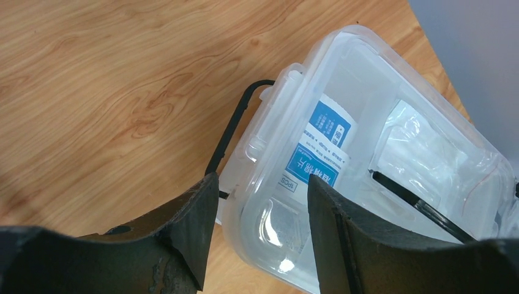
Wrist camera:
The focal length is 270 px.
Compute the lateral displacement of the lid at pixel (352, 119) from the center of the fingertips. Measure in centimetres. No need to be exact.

Right by 7cm.

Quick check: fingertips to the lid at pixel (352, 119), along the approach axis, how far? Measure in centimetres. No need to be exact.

Roughly 6cm.

